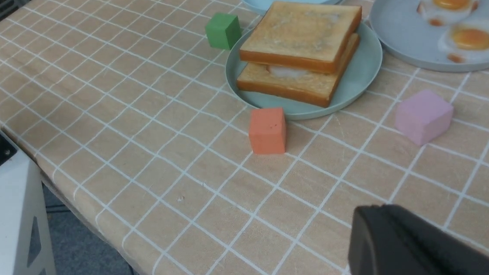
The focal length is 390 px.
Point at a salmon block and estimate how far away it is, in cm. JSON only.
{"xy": [267, 129], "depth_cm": 40.7}
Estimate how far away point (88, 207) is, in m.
0.444
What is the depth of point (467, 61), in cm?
43.8
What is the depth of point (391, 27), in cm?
50.9
